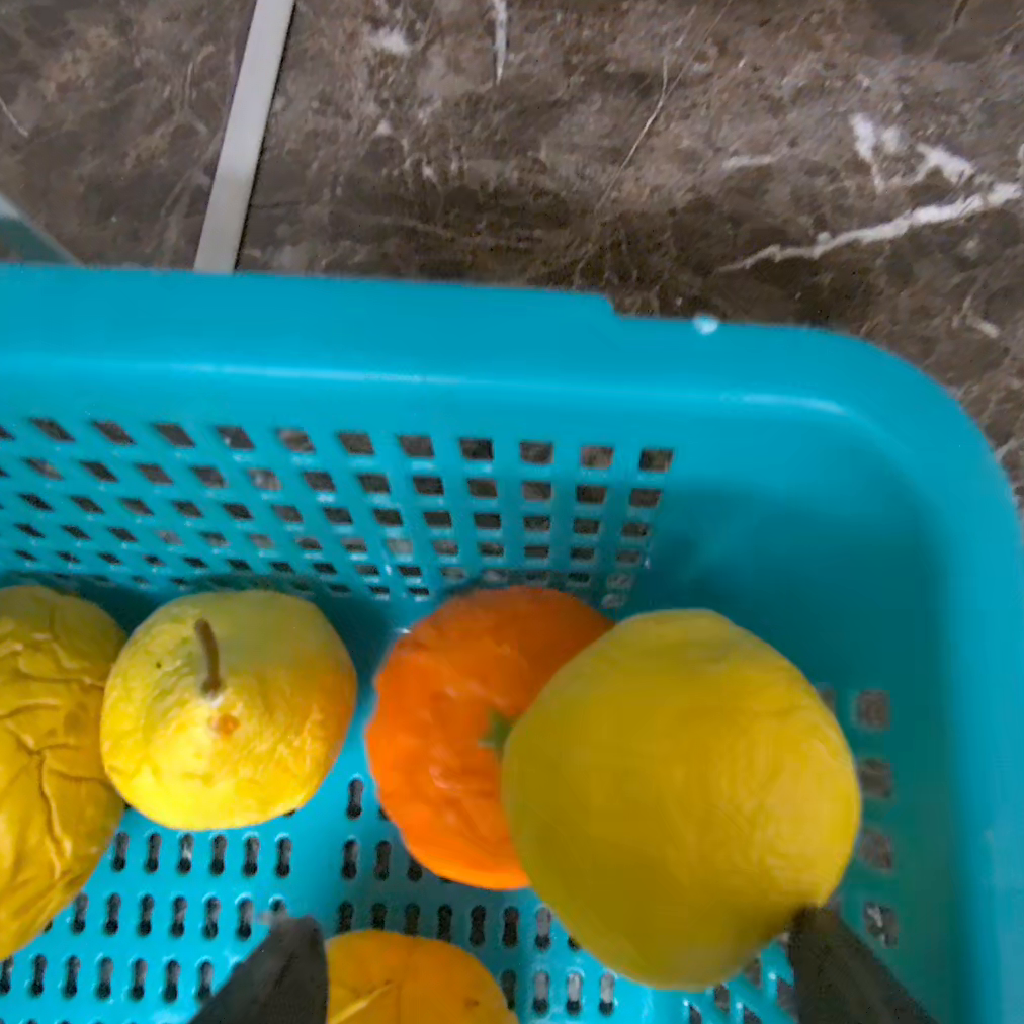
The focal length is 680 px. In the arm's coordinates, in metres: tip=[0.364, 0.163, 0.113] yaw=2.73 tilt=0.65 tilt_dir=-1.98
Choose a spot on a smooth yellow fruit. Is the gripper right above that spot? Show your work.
Smooth yellow fruit: pixel (683, 798)
Spot straight below the gripper: (551, 937)
Gap right in the image: about 0.018 m
Gap up in the image: about 0.020 m
Image right, in the arm's axes = (cos(yaw), sin(yaw)) = (cos(2.73), sin(2.73)) = (-0.916, 0.400)
Image up, in the arm's axes = (-sin(yaw), cos(yaw)) = (-0.400, -0.916)
Move = gap right * image right + gap up * image up = 0.018 * (-0.916, 0.400) + 0.020 * (-0.400, -0.916) = (-0.024, -0.011) m
New position = tip + move = (0.364, 0.163) + (-0.024, -0.011) = (0.340, 0.152) m
Length of the move = sqrt((-0.024)^2 + (-0.011)^2) = 0.026 m
Lined up (within 0.02 m)? 0.026 >= 0.02, so no
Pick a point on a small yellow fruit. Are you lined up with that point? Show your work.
Small yellow fruit: pixel (231, 684)
Spot straight below the gripper: (551, 937)
Gap right in the image: about -0.066 m
Gap up in the image: about 0.036 m
Image right, in the arm's axes = (cos(yaw), sin(yaw)) = (cos(2.73), sin(2.73)) = (-0.916, 0.400)
Image up, in the arm's axes = (-sin(yaw), cos(yaw)) = (-0.400, -0.916)
Move = gap right * image right + gap up * image up = -0.066 * (-0.916, 0.400) + 0.036 * (-0.400, -0.916) = (0.046, -0.059) m
New position = tip + move = (0.364, 0.163) + (0.046, -0.059) = (0.410, 0.104) m
Length of the move = sqrt(0.046^2 + (-0.059)^2) = 0.075 m
Lined up (within 0.02 m)? 0.075 >= 0.02, so no
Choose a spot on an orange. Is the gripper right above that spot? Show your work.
Orange: pixel (460, 680)
Spot straight below the gripper: (551, 937)
Gap right in the image: about -0.019 m
Gap up in the image: about 0.036 m
Image right, in the arm's axes = (cos(yaw), sin(yaw)) = (cos(2.73), sin(2.73)) = (-0.916, 0.400)
Image up, in the arm's axes = (-sin(yaw), cos(yaw)) = (-0.400, -0.916)
Move = gap right * image right + gap up * image up = -0.019 * (-0.916, 0.400) + 0.036 * (-0.400, -0.916) = (0.003, -0.041) m
New position = tip + move = (0.364, 0.163) + (0.003, -0.041) = (0.367, 0.122) m
Length of the move = sqrt(0.003^2 + (-0.041)^2) = 0.041 m
Lined up (within 0.02 m)? 0.041 >= 0.02, so no
